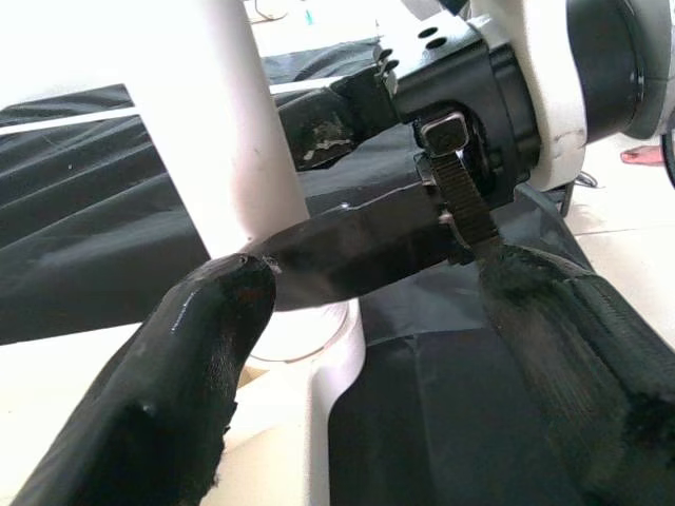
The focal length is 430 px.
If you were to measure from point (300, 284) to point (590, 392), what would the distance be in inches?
3.09

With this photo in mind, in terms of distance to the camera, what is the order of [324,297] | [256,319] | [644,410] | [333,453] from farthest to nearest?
[333,453], [324,297], [256,319], [644,410]

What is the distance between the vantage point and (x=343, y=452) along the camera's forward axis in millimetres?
229

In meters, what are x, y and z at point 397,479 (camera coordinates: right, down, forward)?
(0.027, 0.112, 0.214)

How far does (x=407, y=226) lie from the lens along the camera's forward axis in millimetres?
112

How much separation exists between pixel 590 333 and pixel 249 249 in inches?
3.90

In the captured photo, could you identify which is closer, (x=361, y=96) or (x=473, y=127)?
(x=473, y=127)

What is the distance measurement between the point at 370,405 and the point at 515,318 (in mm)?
180

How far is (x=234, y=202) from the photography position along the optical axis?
5.25 inches

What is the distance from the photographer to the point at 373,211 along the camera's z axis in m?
0.11

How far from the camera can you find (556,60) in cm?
10.1

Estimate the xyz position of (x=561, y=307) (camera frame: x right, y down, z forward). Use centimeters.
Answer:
(3.6, 0.8, 7.0)

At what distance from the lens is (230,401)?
73 millimetres

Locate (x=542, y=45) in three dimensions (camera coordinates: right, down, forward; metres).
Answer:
(0.048, -0.050, 0.102)

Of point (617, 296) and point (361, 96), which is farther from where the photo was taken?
point (361, 96)

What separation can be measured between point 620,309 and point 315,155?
0.12 m

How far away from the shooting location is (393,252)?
116 mm

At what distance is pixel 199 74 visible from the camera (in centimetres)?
11.7

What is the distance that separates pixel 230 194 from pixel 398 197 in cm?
5.3

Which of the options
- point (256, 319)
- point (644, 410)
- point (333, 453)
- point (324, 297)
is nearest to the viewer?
point (644, 410)

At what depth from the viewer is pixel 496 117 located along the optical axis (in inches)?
4.30

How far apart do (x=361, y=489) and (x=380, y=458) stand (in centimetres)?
1.8

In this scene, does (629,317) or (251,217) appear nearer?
(629,317)
